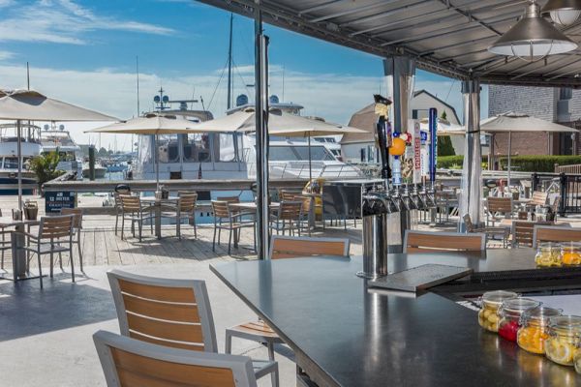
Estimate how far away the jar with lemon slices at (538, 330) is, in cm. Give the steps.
Edges: (546, 306), (527, 351)
True span ≈ 12.6 cm
Span in pixels = √((546 - 527)² + (351 - 306)²) = 49 px
Focal length ≈ 670 px
Distance from the camera = focal length · true span / span in pixels = 670 · 12.6 / 49 = 172.3 cm
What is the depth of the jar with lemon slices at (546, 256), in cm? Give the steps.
Edges: (535, 255), (560, 255)
True span ≈ 11.0 cm
Span in pixels = 560 - 535 = 25 px
Distance from the camera = focal length · true span / span in pixels = 670 · 11.0 / 25 = 294.8 cm
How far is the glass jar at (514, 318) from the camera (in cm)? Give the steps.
Edges: (526, 297), (500, 336)
True span ≈ 12.6 cm
Span in pixels = √((526 - 500)² + (336 - 297)²) = 47 px
Distance from the camera = focal length · true span / span in pixels = 670 · 12.6 / 47 = 179.6 cm
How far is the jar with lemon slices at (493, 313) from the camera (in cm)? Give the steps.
Edges: (505, 290), (484, 329)
True span ≈ 12.4 cm
Span in pixels = √((505 - 484)² + (329 - 290)²) = 44 px
Distance from the camera = focal length · true span / span in pixels = 670 · 12.4 / 44 = 188.8 cm
